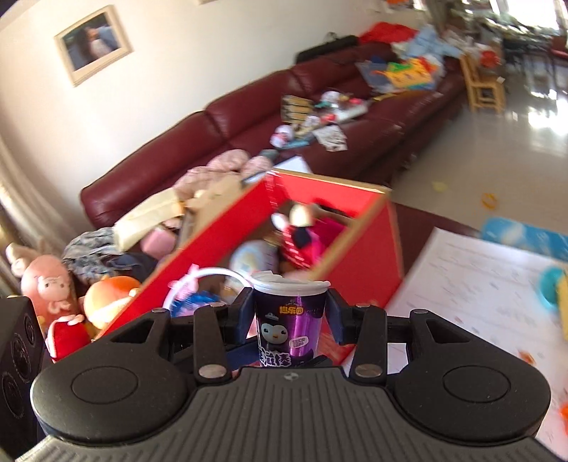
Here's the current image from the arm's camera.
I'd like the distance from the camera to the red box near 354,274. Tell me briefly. The depth is 336 mm.
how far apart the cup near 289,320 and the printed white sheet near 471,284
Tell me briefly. Around 424 mm.
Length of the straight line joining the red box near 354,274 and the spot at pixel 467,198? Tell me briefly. My estimate is 1274 mm.
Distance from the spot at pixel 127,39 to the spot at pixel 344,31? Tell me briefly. Just about 1846 mm.
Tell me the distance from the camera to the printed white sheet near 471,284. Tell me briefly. Somewhere near 392 mm.
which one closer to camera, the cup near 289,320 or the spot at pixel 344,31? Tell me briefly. The cup near 289,320, by the look of it.
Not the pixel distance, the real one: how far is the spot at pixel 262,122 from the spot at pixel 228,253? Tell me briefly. 1294 mm or so.
